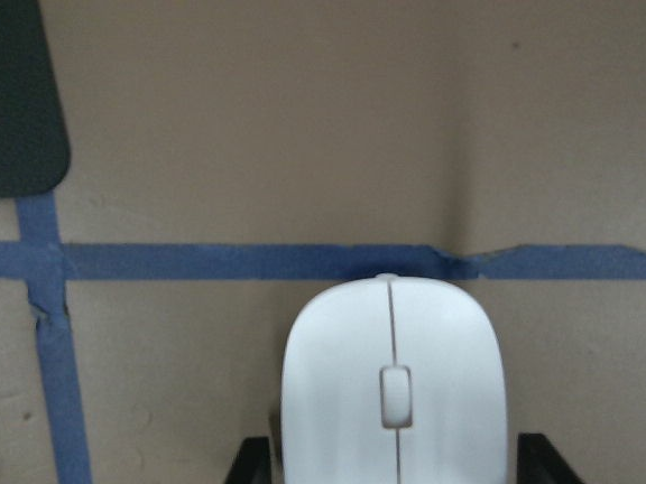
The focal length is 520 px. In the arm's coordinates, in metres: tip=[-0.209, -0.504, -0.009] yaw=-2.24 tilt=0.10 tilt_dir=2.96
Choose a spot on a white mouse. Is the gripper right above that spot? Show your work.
White mouse: at (394, 437)
Where the gripper would land: (391, 456)
Gap right in the picture ≈ -0.002 m
Gap up in the picture ≈ 0.020 m
Picture right, in the arm's axes = (cos(yaw), sin(yaw)) = (cos(-2.24), sin(-2.24)) = (-0.620, -0.784)
Picture up, in the arm's axes = (-sin(yaw), cos(yaw)) = (0.784, -0.620)
Move = gap right * picture right + gap up * picture up = -0.002 * (-0.620, -0.784) + 0.020 * (0.784, -0.620) = (0.017, -0.011) m
New position = tip + move = (-0.209, -0.504) + (0.017, -0.011) = (-0.192, -0.515) m
Distance to move = sqrt(0.017^2 + (-0.011)^2) = 0.02025 m
Lined up (within 0.02 m)? 0.02025 >= 0.02, so no
